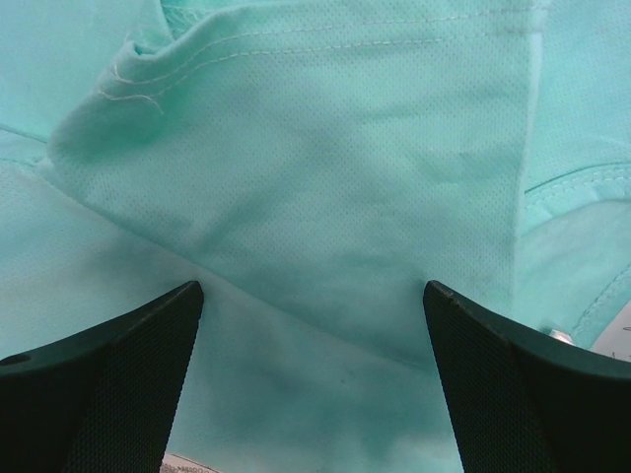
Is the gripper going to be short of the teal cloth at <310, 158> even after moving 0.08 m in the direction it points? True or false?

false

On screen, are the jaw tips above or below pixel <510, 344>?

The jaw tips appear above pixel <510, 344> in the image.

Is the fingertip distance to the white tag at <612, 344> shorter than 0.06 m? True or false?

false

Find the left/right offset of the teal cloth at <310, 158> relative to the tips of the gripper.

About 0.001 m to the left.

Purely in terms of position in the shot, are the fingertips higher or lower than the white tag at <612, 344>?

The fingertips are higher in the shot.

